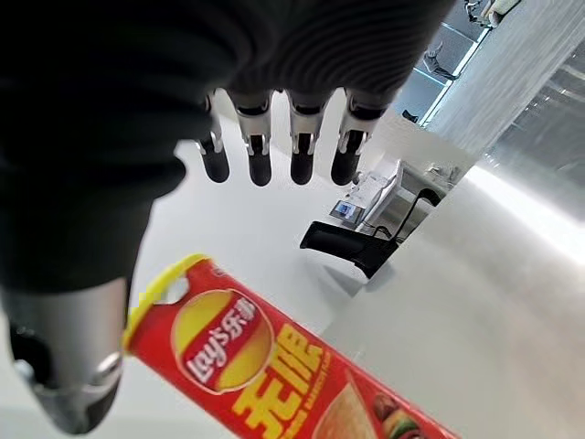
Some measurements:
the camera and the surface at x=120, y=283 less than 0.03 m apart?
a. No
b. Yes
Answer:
a.
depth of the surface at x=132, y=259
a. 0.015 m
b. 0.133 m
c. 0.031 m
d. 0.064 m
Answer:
d.
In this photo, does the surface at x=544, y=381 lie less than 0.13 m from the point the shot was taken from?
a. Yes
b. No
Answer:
b.
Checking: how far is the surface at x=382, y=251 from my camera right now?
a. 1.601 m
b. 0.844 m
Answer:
b.
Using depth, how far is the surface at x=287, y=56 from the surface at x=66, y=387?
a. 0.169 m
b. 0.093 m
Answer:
b.
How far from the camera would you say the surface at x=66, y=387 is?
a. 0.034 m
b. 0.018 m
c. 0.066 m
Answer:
c.
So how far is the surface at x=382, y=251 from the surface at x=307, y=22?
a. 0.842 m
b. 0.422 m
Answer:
a.
